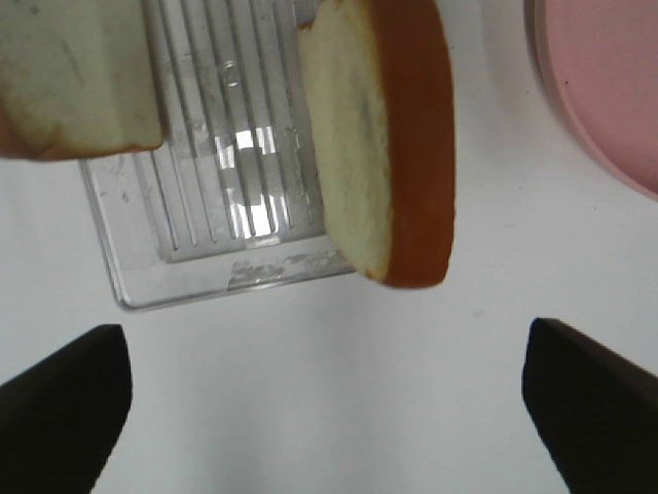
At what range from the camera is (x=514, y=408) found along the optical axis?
31.3 centimetres

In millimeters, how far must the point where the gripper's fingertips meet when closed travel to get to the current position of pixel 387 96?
72

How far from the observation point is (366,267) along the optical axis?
0.181m

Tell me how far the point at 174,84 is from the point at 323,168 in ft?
0.293

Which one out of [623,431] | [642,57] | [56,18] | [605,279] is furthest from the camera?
[605,279]

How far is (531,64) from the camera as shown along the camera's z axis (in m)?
0.272

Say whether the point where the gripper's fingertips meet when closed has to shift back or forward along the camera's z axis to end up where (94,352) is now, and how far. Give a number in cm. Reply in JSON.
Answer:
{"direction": "back", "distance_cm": 1.8}

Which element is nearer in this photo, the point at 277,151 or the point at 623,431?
the point at 623,431

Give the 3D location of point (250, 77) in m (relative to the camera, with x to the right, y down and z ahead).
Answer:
(-0.040, -0.077, 0.267)

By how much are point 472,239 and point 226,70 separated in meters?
0.164

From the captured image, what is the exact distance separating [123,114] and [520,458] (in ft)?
0.990

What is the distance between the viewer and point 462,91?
27.3 cm

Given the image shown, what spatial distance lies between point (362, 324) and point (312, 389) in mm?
50

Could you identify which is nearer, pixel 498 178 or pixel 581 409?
pixel 581 409

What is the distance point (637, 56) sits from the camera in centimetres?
26.9

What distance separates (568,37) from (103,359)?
254mm

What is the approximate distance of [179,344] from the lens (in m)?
0.295

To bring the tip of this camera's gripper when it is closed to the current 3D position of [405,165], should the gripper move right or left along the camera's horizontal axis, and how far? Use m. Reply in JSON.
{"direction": "right", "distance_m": 0.022}

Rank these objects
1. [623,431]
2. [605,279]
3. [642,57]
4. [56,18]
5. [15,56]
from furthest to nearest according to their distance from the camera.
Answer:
[605,279]
[642,57]
[56,18]
[15,56]
[623,431]

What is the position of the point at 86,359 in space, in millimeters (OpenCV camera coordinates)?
(-47, 26, 100)

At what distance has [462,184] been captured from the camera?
28.4cm

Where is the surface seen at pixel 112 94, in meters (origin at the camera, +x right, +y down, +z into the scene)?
(-0.090, -0.054, 0.214)

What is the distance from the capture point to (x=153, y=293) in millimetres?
289

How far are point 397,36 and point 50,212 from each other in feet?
0.726

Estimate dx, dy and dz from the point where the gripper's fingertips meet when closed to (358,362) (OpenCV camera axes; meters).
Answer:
(0.019, 0.051, 0.182)

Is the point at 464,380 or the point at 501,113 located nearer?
the point at 501,113

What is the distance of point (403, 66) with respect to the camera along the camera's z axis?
139mm
